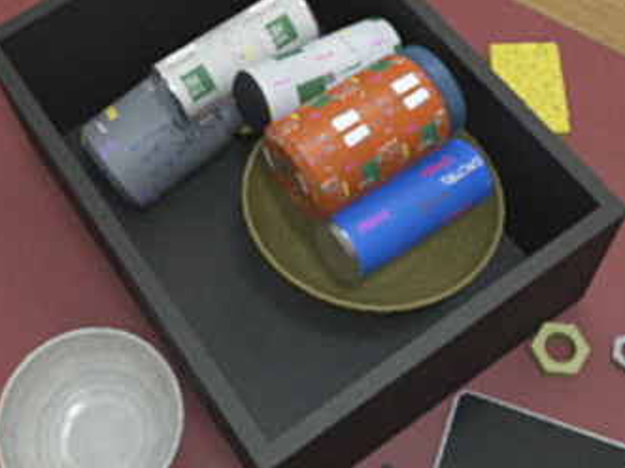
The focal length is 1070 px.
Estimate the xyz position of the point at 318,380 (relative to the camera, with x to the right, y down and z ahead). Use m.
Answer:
(0.004, 0.115, 0.866)

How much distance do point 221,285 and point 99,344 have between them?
11.5cm

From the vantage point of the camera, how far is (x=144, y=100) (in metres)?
0.865

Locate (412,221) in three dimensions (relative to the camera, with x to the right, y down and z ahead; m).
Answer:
(0.072, -0.009, 0.779)

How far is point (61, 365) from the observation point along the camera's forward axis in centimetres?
84.8

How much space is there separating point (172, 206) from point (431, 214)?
25.3 cm

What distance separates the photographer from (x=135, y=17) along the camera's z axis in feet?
2.920

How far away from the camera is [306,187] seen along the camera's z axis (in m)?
0.737

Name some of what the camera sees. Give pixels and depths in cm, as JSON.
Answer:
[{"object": "can", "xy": [233, 53], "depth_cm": 81.6}, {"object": "jar", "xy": [155, 144], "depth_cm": 86.0}]

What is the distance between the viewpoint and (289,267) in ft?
2.705

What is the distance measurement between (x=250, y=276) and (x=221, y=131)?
124 millimetres

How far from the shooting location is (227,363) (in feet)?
2.866

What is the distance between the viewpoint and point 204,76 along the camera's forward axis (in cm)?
81.0

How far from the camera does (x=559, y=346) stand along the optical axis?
87.5 centimetres
